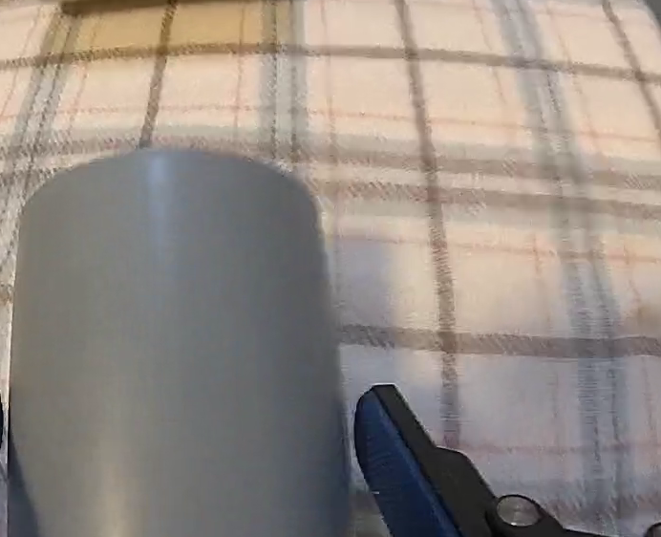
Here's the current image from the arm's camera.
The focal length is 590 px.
Prompt: Order pixel (519,10) and pixel (200,277) by distance to the camera: which is closest?
Response: pixel (200,277)

Prompt: pixel (393,142) vs pixel (141,226), which is further away
Response: pixel (393,142)

Prompt: between pixel (291,318) and pixel (562,127) which is further from camera
Response: pixel (562,127)

Prompt: Length of the straight line joining pixel (141,226) and pixel (393,142)? Roughly is fine.
Response: about 4 inches

Prompt: What's the distance from my viewpoint to pixel (181,461)? Roughly is fine.
Response: about 3 inches

